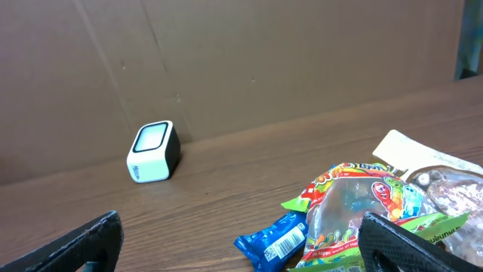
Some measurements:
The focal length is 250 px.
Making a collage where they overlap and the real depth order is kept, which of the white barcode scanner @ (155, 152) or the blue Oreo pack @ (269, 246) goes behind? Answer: the white barcode scanner
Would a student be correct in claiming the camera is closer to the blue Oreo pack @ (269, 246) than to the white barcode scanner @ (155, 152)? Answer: yes
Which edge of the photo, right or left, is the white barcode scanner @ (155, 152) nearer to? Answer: left
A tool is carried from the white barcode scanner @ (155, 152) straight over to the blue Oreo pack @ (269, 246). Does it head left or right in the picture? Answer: right
